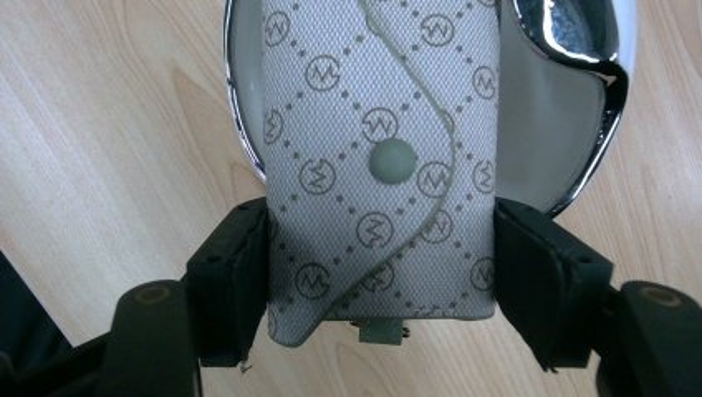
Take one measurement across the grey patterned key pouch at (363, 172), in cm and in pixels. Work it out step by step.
Actual span ≈ 5.3 cm
Opposite edges: (267, 172), (494, 172)
Apparent span = 494 − 267 = 227 px
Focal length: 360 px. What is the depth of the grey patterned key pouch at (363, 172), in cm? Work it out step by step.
Depth = focal length × actual span / apparent span = 360 × 5.3 / 227 = 8.4 cm
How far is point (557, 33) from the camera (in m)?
0.088
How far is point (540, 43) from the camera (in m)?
0.089
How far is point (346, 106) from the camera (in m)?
0.081
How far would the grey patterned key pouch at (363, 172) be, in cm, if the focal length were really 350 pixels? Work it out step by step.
Depth = focal length × actual span / apparent span = 350 × 5.3 / 227 = 8.2 cm
